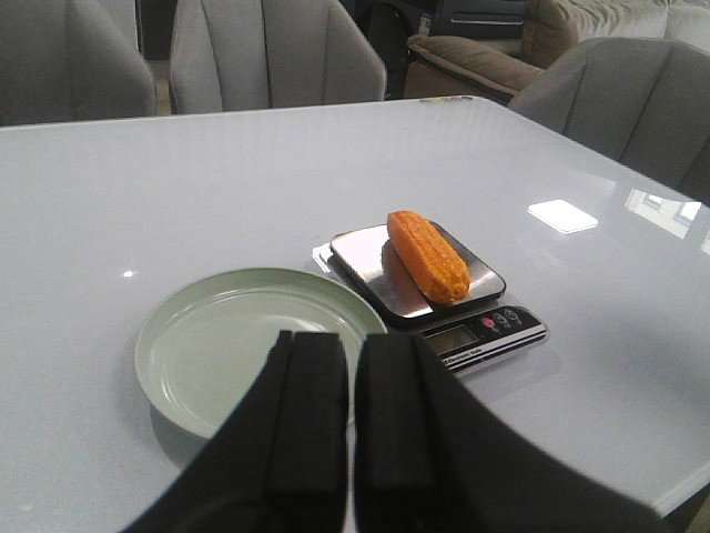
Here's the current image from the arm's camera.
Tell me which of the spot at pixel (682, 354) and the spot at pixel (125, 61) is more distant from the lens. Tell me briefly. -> I think the spot at pixel (125, 61).
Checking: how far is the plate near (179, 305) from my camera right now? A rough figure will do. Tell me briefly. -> The plate near (179, 305) sits about 46 centimetres away.
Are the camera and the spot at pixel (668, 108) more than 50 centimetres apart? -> Yes.
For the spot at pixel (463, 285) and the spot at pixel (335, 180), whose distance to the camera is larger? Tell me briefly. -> The spot at pixel (335, 180) is farther.
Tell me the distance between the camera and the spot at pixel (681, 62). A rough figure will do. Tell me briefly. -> The spot at pixel (681, 62) sits about 109 centimetres away.
